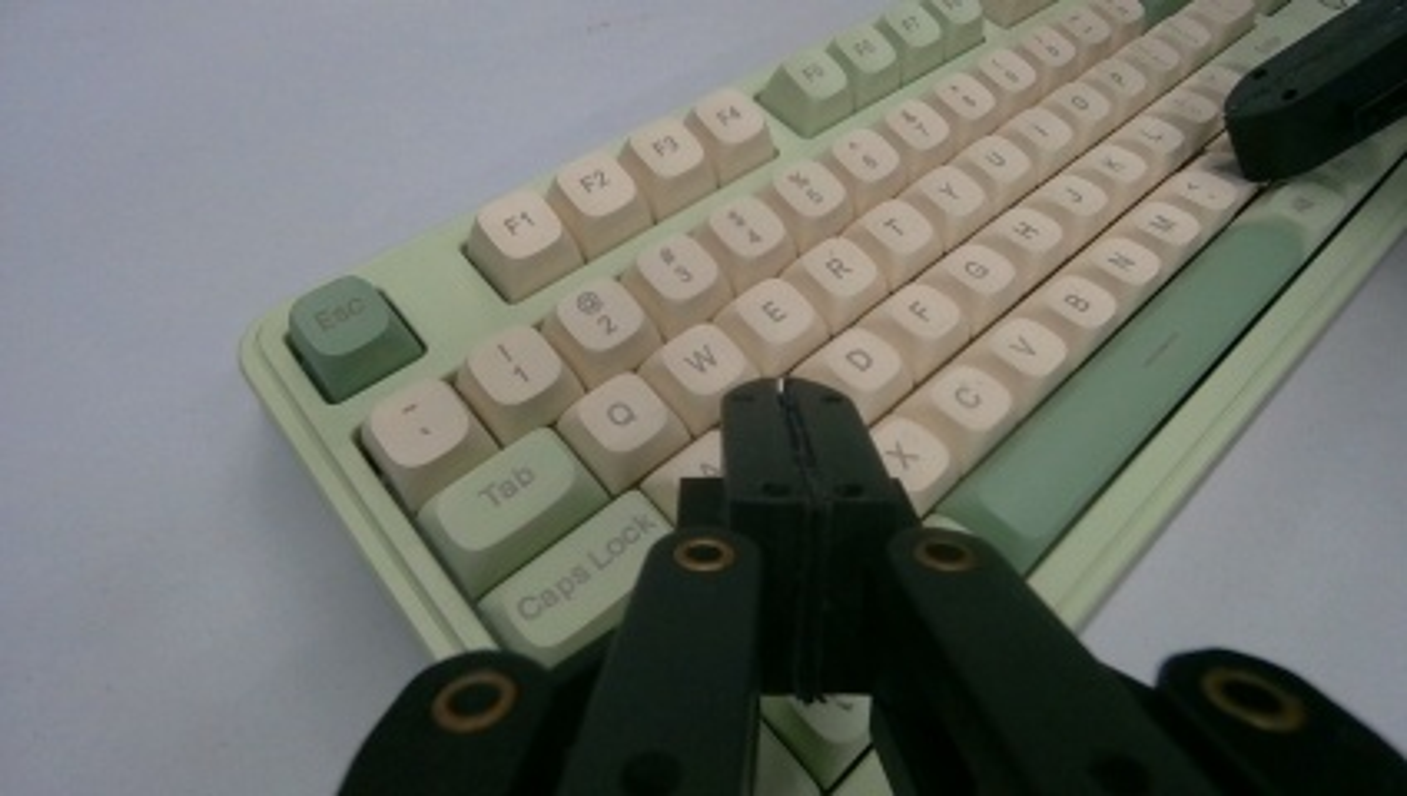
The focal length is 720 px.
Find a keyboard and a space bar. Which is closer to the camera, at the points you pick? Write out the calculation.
Keyboard: at (944, 223), depth: about 16.2 cm
Space bar: at (1036, 479), depth: about 12.9 cm
Compare the depths: 12.9 < 16.2
Closer: space bar
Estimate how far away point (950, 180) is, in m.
0.168
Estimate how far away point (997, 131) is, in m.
0.181
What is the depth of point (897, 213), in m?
0.160
